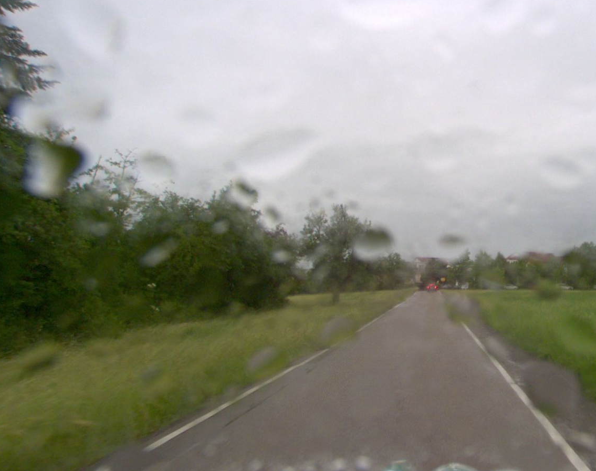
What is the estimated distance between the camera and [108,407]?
7139 millimetres

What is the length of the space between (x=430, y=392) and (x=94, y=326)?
1621cm

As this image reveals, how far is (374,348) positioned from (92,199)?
13659 millimetres

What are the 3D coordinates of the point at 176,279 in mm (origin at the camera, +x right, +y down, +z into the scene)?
(-5567, 2203, 27295)

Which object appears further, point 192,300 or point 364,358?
point 192,300

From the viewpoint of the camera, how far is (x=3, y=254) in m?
16.2

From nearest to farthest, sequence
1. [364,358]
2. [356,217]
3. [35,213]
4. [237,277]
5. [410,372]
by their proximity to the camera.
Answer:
1. [410,372]
2. [364,358]
3. [35,213]
4. [237,277]
5. [356,217]

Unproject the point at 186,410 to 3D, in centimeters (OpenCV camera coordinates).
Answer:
(-147, 244, 757)

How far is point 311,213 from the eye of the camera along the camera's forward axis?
44120mm

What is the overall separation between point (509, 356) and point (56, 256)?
1426cm

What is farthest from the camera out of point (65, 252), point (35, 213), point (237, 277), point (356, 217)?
point (356, 217)

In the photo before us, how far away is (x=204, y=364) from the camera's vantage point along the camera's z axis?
370 inches

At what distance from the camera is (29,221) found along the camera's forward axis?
15.9 metres

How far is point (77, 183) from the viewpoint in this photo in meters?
24.5

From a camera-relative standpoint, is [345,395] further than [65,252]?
No

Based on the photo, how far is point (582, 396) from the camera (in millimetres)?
6407

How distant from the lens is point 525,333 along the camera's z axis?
41.3 ft

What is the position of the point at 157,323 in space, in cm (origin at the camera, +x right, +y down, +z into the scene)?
(-579, 388, 2431)

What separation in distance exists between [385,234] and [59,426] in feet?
118

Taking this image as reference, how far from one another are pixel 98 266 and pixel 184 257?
17.6 feet

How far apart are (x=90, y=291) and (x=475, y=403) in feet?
48.5

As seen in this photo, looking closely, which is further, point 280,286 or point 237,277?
point 280,286

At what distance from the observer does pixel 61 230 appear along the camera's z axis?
18.4 m
